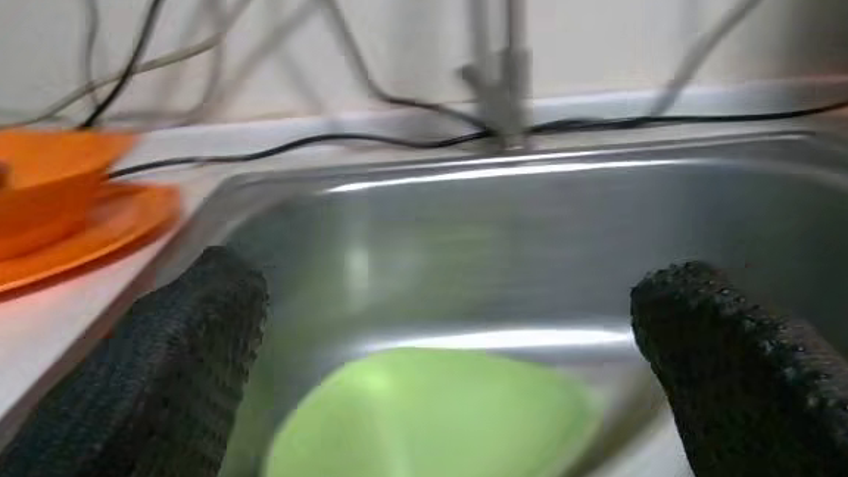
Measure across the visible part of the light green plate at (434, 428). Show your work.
Actual size ≈ 23.8 cm
Opposite edges: (281, 428), (596, 428)
Size in the image = 596 - 281 = 315 px
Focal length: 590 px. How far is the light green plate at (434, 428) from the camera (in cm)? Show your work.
Depth = focal length * actual size / size in the image = 590 * 23.8 / 315 = 44.6 cm
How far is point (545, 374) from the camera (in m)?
0.469
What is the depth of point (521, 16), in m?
0.500
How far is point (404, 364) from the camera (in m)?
0.518
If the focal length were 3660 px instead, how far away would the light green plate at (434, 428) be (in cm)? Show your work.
Depth = focal length * actual size / size in the image = 3660 * 23.8 / 315 = 276.5 cm
